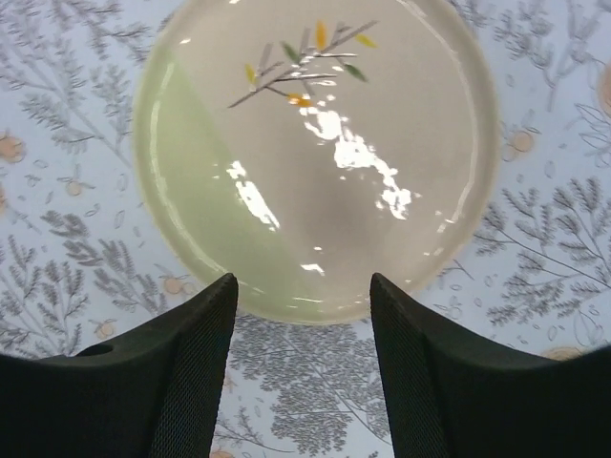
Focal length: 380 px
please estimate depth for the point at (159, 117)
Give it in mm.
about 229 millimeters
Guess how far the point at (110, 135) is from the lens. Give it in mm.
about 233 millimeters
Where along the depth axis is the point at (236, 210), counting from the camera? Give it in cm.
about 23.8 centimeters
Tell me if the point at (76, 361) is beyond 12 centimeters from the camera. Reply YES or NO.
NO
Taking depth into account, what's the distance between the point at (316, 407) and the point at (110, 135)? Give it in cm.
about 22.9 centimeters
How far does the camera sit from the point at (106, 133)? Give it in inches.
about 9.2 inches
